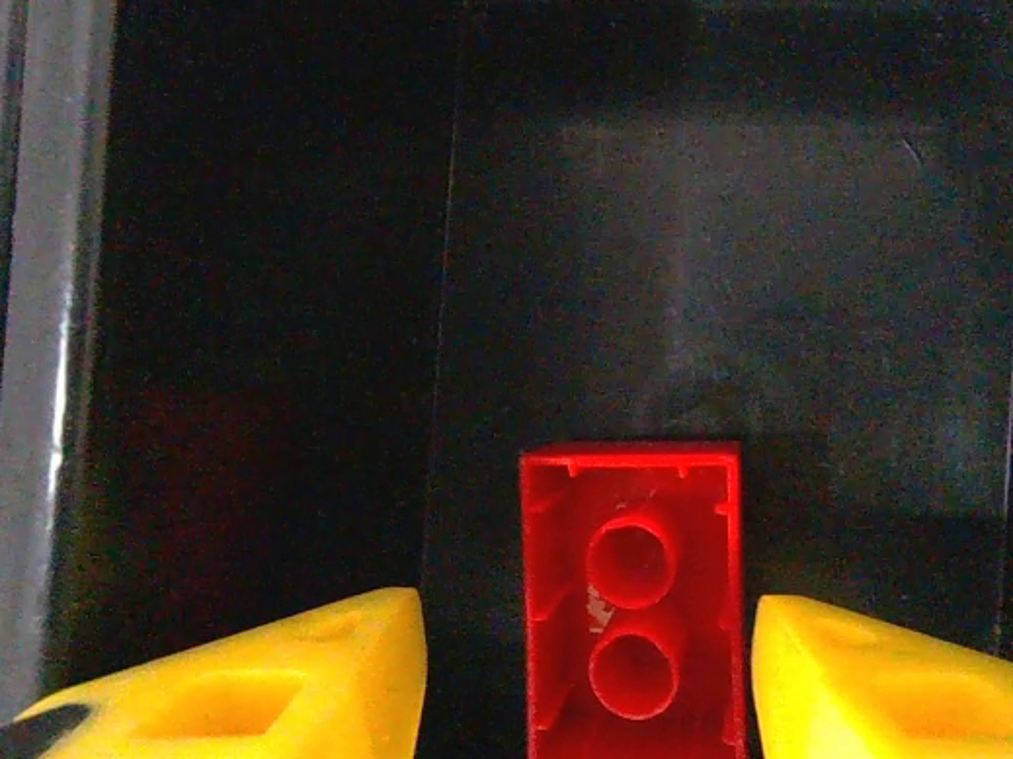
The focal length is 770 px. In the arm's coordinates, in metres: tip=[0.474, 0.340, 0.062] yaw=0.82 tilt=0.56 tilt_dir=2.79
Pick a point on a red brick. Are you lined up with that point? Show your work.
Red brick: at (635, 631)
Spot straight below the gripper: (618, 597)
Error right in the image ≈ 0.003 m
Error up in the image ≈ -0.004 m
Image right, in the arm's axes = (cos(yaw), sin(yaw)) = (cos(0.82), sin(0.82)) = (0.682, 0.731)
Image up, in the arm's axes = (-sin(yaw), cos(yaw)) = (-0.731, 0.682)
Move = error right * image right + error up * image up = 0.003 * (0.682, 0.731) + (-0.004) * (-0.731, 0.682) = (0.005, -0.001) m
New position = tip + move = (0.474, 0.340) + (0.005, -0.001) = (0.479, 0.339) m
Length of the move = sqrt(0.005^2 + (-0.001)^2) = 0.005 m
Lined up (within 0.02 m)? 0.005 < 0.02, so yes
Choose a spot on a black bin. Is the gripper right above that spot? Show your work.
Black bin: at (742, 252)
Spot straight below the gripper: (618, 597)
Error right in the image ≈ 0.017 m
Error up in the image ≈ 0.053 m
Image right, in the arm's axes = (cos(yaw), sin(yaw)) = (cos(0.82), sin(0.82)) = (0.682, 0.731)
Image up, in the arm's axes = (-sin(yaw), cos(yaw)) = (-0.731, 0.682)
Move = error right * image right + error up * image up = 0.017 * (0.682, 0.731) + 0.053 * (-0.731, 0.682) = (-0.027, 0.049) m
New position = tip + move = (0.474, 0.340) + (-0.027, 0.049) = (0.447, 0.389) m
Length of the move = sqrt((-0.027)^2 + 0.049^2) = 0.056 m
Lined up (within 0.02 m)? 0.056 >= 0.02, so no
